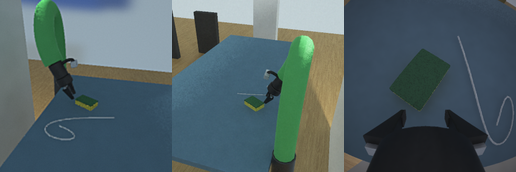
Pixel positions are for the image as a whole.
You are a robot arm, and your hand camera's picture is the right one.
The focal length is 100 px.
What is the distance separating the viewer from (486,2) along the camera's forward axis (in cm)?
31.9

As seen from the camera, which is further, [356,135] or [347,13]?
[347,13]

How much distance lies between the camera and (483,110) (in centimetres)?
17.8

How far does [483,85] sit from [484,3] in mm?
411

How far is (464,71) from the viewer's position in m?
0.196

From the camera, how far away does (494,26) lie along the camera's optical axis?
10.23 inches

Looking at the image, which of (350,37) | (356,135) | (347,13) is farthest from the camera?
(347,13)

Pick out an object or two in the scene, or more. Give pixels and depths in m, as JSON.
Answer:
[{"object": "sponge", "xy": [420, 78], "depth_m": 0.154}]

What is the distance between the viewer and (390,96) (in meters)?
0.169

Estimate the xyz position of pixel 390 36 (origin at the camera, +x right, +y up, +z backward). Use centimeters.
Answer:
(-8.9, 11.2, -20.4)

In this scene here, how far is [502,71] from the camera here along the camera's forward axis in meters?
0.209

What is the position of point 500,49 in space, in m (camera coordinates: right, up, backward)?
(0.202, 0.104, -0.231)

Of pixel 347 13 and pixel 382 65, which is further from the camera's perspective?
pixel 347 13

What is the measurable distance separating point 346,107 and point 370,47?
14.0 cm

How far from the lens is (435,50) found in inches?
7.99

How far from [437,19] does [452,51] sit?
0.109 m

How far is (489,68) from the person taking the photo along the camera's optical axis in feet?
0.677

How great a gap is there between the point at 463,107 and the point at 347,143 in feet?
0.782
